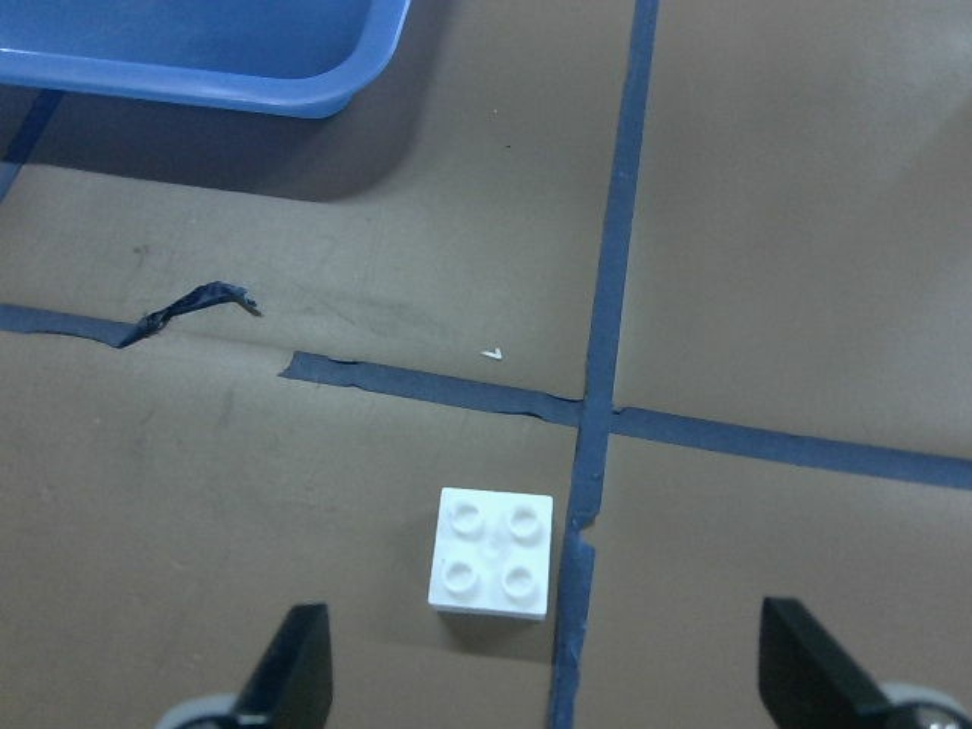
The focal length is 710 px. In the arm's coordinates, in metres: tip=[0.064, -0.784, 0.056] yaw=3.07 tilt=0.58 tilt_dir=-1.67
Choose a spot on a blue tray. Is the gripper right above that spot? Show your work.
Blue tray: at (275, 56)
Spot straight below the gripper: (531, 641)
Error right in the image ≈ -0.098 m
Error up in the image ≈ 0.231 m
Image right, in the arm's axes = (cos(yaw), sin(yaw)) = (cos(3.07), sin(3.07)) = (-0.997, 0.072)
Image up, in the arm's axes = (-sin(yaw), cos(yaw)) = (-0.072, -0.997)
Move = error right × image right + error up × image up = -0.098 × (-0.997, 0.072) + 0.231 × (-0.072, -0.997) = (0.081, -0.237) m
New position = tip + move = (0.064, -0.784) + (0.081, -0.237) = (0.145, -1.021) m
Distance to move = √(0.081² + (-0.237)²) = 0.250 m
Lined up (within 0.02 m)? 0.250 ≥ 0.02, so no
